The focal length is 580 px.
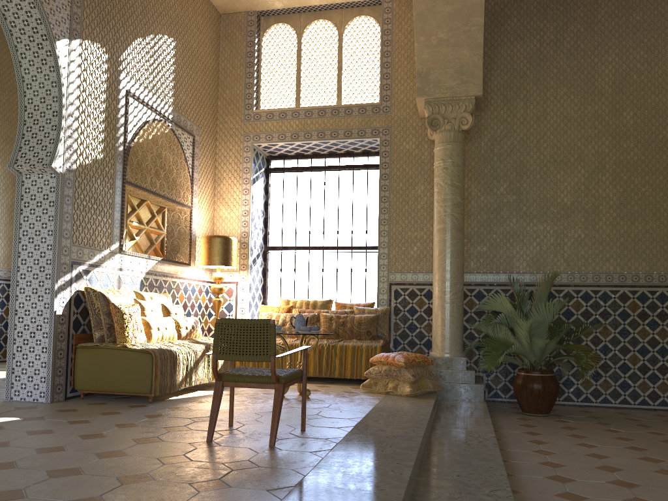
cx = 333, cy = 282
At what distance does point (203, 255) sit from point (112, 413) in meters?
4.99

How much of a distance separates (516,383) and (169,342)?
5783 mm

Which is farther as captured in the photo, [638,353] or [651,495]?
[638,353]

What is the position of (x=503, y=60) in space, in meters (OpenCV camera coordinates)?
(3.40, -4.46, 11.61)

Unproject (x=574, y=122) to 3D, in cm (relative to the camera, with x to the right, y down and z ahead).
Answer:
(468, -312, 1124)

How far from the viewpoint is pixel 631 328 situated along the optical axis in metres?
10.8

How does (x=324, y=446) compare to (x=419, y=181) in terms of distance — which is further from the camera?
(x=419, y=181)

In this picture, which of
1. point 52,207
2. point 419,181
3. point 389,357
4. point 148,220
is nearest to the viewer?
point 52,207

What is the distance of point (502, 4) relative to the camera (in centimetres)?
1168

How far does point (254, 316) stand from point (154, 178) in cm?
392

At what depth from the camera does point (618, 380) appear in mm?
10798

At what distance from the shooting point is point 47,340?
773 centimetres

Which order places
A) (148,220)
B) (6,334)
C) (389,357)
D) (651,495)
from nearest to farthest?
(651,495) < (389,357) < (148,220) < (6,334)

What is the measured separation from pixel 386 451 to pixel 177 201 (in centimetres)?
738

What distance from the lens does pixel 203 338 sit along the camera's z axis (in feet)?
33.9

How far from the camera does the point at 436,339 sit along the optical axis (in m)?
10.7

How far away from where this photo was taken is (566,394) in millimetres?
10978

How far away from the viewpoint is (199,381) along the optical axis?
29.9ft

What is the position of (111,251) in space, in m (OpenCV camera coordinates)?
(-3.48, -0.49, 9.03)

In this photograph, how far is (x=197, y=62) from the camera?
39.2 ft

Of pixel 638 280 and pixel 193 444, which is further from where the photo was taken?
pixel 638 280

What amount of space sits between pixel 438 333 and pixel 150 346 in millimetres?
5176

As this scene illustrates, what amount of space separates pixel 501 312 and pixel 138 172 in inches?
266
